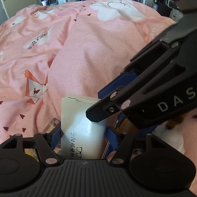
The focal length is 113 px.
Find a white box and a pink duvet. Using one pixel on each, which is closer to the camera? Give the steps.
White box: at (82, 129), depth ~ 11.9 cm
Pink duvet: at (23, 63), depth ~ 30.4 cm
Comparison: 11.9 < 30.4
Closer to the camera: white box
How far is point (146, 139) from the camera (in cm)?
7.8
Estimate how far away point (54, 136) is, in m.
0.108
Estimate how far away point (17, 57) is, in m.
0.336
